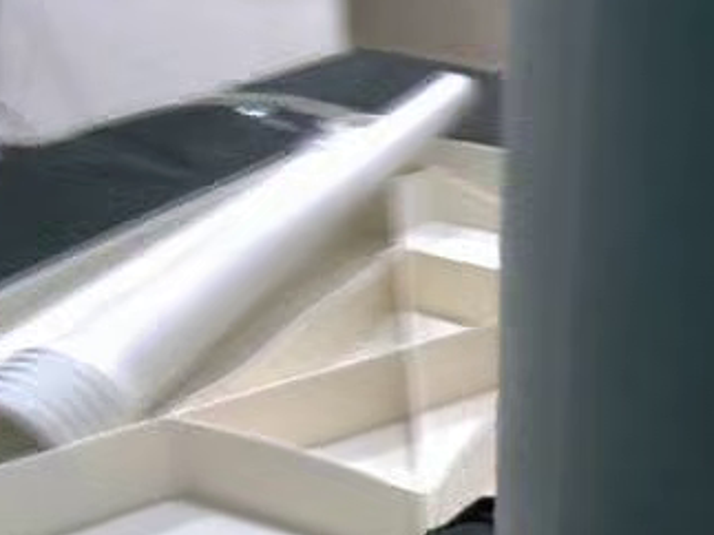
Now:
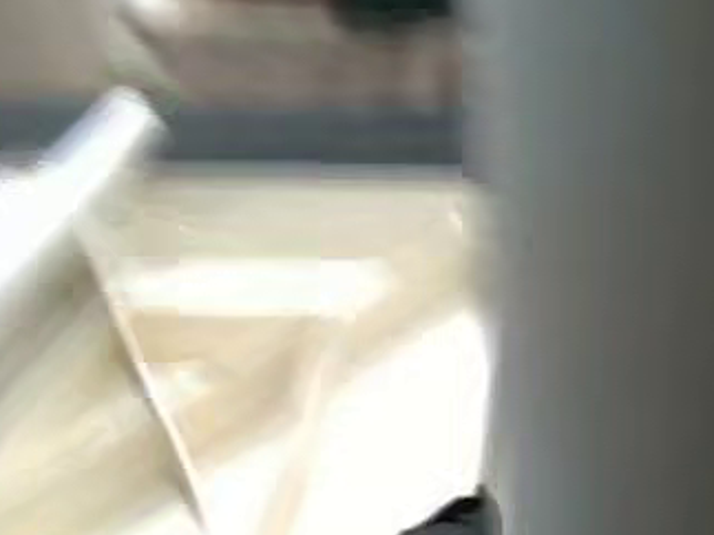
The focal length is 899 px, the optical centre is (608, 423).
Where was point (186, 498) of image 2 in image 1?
[405, 425]
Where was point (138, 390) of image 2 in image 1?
[393, 325]
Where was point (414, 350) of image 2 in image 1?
hidden
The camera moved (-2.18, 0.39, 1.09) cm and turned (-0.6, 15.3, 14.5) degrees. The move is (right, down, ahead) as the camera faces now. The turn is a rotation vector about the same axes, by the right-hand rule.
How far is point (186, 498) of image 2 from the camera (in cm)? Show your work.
In image 1: (405, 425)
Lens distortion: small
Without the rotation = (405, 425) rotated by (0.6, -15.3, -14.5) degrees = (139, 504)
Disparity in x = 139 - 186 = -47 px
Pixels from centre = 139 - 608 = -469 px
Depth = (focal length * move right - pixels from centre * move ahead) / disparity = (899 * (-2.18) - (-469) * 1.09) / (-47) = (-1959.82 - (-511.21)) / (-47) = -1448.61 / (-47) = 30.8 cm
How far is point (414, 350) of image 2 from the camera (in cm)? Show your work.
In image 1: hidden, so can't triangulate
Depth by eye: about 38.7 cm
